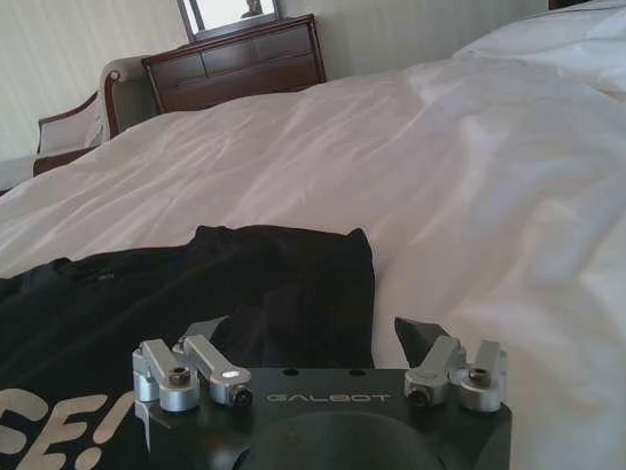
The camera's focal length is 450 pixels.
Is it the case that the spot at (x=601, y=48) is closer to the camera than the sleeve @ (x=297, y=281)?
no
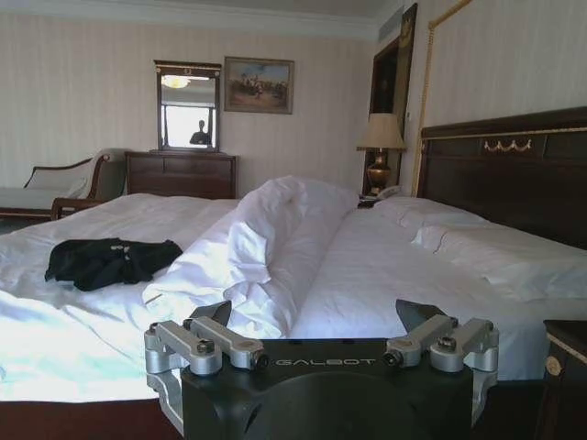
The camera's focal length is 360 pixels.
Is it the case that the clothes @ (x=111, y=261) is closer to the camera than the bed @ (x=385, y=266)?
yes
